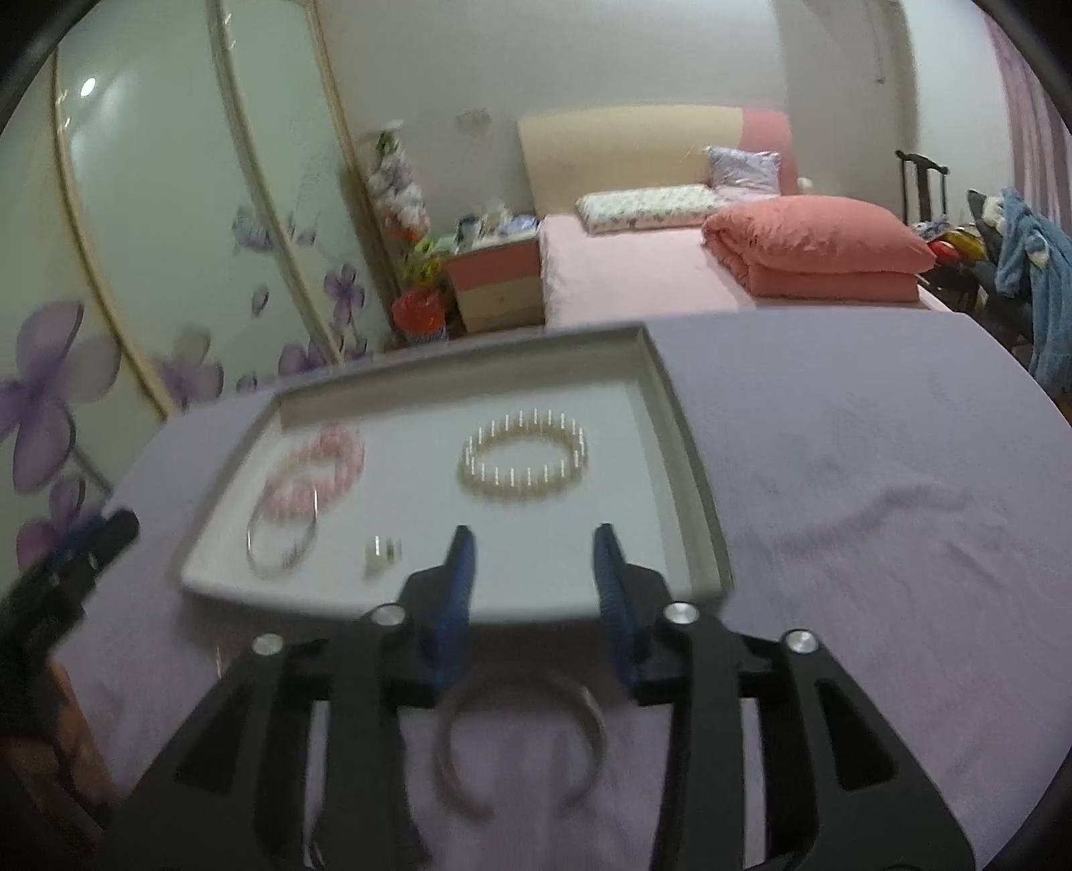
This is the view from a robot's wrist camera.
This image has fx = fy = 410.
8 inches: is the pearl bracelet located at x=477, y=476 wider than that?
No

